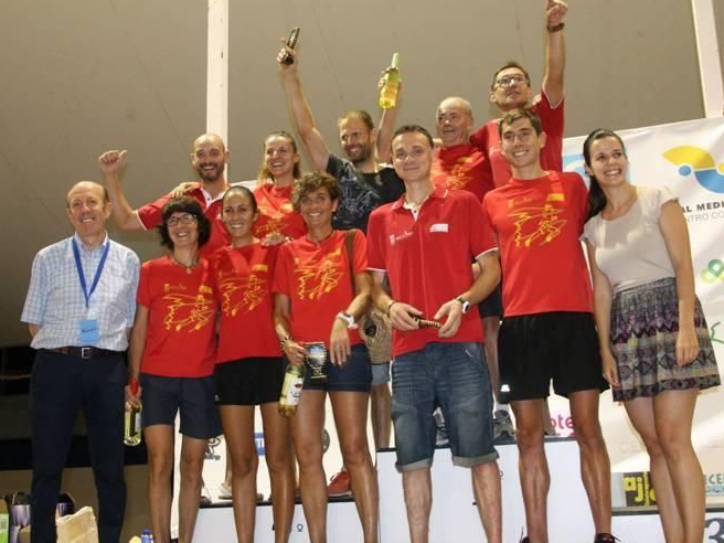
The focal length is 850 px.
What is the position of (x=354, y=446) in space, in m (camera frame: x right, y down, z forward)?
(-0.03, 0.65, 3.13)

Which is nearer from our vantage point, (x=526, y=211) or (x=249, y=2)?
(x=526, y=211)

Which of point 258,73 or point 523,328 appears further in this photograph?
point 258,73

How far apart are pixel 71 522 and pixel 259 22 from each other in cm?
406

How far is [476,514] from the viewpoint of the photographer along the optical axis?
3303 millimetres

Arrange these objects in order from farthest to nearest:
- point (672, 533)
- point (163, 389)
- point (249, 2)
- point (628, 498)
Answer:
1. point (249, 2)
2. point (628, 498)
3. point (163, 389)
4. point (672, 533)

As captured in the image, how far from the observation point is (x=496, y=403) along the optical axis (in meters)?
3.82

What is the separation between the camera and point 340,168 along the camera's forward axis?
3632 mm

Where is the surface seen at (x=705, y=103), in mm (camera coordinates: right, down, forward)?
(1703, -834, 4181)

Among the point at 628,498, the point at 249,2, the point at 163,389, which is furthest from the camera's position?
the point at 249,2

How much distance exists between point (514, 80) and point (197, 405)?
1872 mm

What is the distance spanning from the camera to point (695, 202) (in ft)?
13.6

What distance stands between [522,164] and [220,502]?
1.99 meters

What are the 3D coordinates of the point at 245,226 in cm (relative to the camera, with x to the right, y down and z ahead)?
(-49, -19, 358)

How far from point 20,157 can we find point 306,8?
354 centimetres

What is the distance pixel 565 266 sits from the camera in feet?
9.47

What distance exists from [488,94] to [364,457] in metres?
4.45

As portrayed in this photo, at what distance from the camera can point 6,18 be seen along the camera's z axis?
743 cm

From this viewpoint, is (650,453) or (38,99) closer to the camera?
(650,453)

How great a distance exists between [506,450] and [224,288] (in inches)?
51.7

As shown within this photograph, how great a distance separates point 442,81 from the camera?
6.94 metres

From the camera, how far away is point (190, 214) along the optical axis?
3615 mm

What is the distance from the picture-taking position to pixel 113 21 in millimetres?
7263
